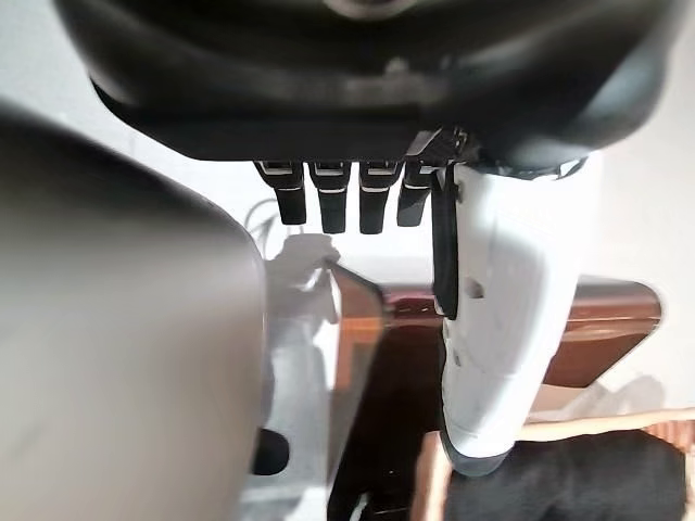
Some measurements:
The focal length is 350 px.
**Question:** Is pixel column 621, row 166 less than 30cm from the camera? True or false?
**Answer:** False

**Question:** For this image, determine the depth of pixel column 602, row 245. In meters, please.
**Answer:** 0.683m

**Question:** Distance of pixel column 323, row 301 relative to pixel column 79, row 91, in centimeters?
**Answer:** 50.3cm

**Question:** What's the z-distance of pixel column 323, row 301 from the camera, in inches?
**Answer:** 22.9in

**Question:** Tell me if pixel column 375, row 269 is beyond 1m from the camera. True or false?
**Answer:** False

